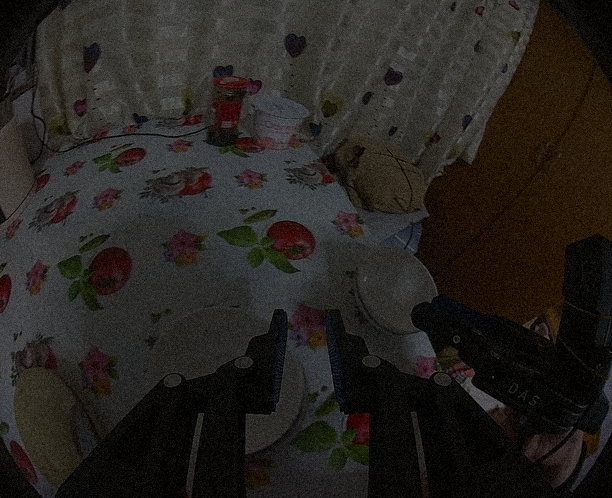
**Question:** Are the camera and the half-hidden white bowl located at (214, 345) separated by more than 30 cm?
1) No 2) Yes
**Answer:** 1

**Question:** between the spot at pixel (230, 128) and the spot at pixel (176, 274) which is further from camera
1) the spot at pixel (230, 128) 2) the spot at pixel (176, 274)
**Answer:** 1

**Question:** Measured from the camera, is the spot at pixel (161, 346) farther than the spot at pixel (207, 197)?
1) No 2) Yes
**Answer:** 1

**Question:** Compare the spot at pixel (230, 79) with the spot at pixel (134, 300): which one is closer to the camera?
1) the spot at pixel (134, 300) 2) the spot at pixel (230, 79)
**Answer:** 1

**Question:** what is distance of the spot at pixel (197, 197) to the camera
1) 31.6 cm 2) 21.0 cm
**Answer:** 1

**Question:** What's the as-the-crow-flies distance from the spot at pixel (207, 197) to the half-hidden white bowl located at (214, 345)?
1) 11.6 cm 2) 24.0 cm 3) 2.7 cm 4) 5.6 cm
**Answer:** 2

